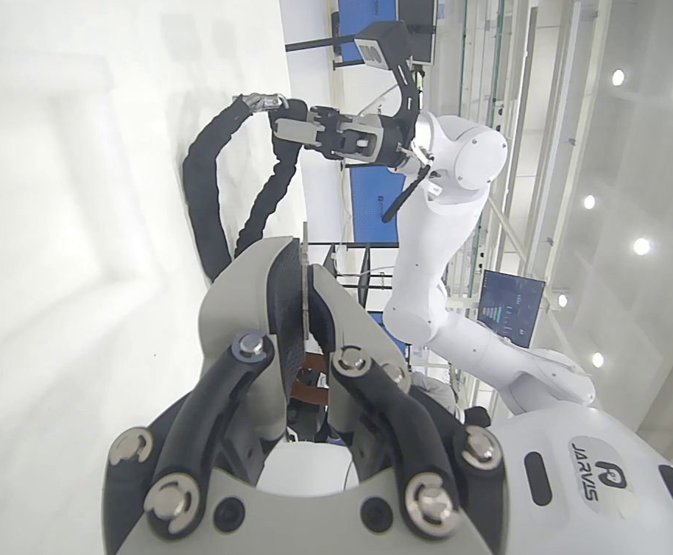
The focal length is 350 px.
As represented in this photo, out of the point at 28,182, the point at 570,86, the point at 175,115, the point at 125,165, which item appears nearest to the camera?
the point at 28,182

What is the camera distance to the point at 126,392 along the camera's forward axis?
0.918ft

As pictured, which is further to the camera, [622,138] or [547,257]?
[547,257]

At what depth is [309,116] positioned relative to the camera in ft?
1.273

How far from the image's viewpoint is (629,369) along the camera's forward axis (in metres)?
4.026

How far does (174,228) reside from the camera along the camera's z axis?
34.0cm

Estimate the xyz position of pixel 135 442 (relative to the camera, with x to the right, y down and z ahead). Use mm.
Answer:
(-44, 36, 73)

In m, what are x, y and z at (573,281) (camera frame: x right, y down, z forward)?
(3.047, 0.047, 4.755)

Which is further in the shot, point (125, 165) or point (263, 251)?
point (125, 165)

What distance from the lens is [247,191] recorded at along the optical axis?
20.34 inches

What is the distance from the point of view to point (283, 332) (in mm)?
111

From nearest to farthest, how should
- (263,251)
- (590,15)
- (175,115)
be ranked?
(263,251), (175,115), (590,15)

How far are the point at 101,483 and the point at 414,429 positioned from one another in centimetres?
29.5

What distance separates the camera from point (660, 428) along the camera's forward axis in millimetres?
3796

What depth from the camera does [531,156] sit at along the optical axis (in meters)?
4.964

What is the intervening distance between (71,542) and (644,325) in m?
4.951

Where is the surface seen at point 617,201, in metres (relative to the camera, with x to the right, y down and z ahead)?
(3.114, -0.848, 4.033)

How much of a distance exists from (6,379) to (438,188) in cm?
47.7

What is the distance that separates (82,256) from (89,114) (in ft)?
0.343

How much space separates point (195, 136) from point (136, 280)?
18.5cm

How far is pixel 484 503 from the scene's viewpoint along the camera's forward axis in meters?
0.068

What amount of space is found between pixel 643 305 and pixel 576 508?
449.6 cm
